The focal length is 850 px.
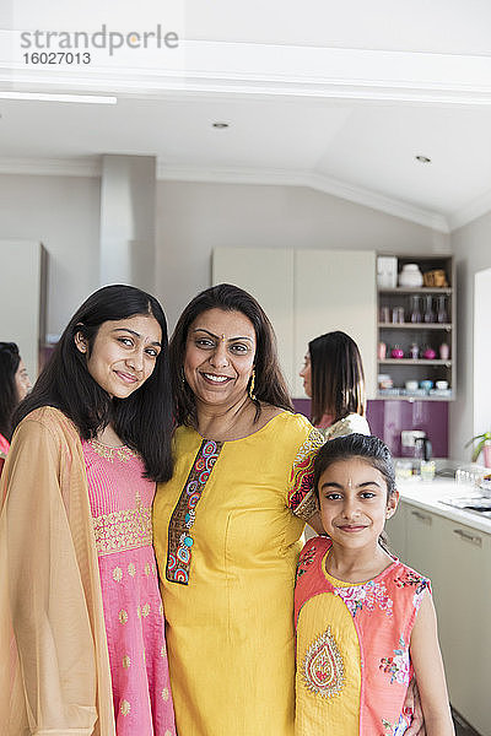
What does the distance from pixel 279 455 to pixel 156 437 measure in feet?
0.86

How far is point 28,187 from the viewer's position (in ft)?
17.9

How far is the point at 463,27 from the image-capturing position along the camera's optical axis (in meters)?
2.52

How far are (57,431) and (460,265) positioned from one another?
4.35m

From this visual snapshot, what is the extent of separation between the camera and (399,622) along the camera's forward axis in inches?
65.0

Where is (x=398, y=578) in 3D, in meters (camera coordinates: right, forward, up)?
(0.30, 1.69, -0.42)

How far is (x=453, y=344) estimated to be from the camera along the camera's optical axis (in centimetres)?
534

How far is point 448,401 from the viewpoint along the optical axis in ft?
18.7

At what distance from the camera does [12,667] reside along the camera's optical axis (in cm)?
154

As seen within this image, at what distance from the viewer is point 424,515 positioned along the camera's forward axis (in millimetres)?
4008

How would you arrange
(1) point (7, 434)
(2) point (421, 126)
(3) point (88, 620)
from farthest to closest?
(2) point (421, 126) → (1) point (7, 434) → (3) point (88, 620)

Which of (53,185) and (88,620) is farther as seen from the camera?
(53,185)

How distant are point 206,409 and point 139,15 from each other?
50.3 inches

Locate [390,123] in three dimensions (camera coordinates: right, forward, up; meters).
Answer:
(0.76, 4.45, 1.28)

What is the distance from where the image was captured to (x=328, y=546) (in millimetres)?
1802

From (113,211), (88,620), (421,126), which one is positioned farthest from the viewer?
(113,211)

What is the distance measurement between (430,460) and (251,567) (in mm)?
3898

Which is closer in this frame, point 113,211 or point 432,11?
point 432,11

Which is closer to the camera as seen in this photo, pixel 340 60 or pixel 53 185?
pixel 340 60

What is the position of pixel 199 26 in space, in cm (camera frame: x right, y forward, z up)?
(-13, 247, 99)

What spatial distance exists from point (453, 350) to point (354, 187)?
4.13ft

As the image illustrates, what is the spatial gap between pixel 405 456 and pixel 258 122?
93.6 inches

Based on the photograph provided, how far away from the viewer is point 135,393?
188 cm
